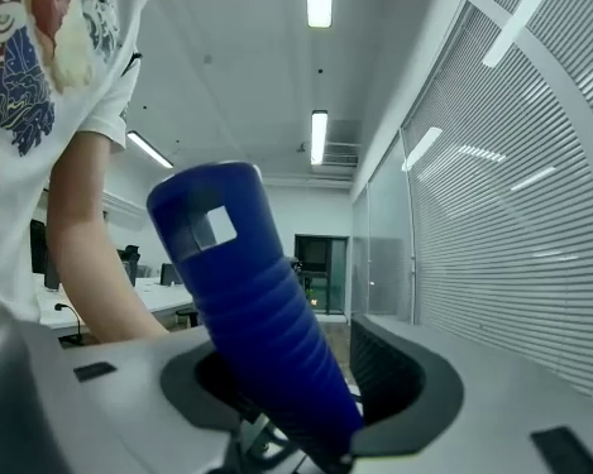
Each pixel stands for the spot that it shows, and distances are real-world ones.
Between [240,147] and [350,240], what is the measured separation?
3283mm

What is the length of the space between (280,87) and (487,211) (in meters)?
3.06

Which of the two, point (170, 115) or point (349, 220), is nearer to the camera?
point (170, 115)

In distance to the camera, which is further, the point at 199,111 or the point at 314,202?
the point at 314,202

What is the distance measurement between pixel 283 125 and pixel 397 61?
2274mm

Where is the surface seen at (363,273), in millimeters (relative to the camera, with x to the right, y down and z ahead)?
(1080, 608, 2962)

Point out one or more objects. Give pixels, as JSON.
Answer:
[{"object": "ribbed blue grip", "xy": [256, 303]}]

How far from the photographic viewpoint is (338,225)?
4291 millimetres

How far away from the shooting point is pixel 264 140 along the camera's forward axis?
3.68 meters

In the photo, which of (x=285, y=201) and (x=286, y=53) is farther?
(x=285, y=201)

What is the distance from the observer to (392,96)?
67.47 inches

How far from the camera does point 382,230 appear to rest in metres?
2.19

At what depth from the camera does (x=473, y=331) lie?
668 millimetres

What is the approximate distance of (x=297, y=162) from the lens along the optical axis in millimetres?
4358

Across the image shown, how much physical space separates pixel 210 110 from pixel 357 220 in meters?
3.49

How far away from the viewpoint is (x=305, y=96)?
2.59 m

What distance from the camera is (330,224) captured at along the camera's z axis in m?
4.31

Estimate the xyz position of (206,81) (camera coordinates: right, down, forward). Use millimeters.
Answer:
(-1428, -2340, 2248)
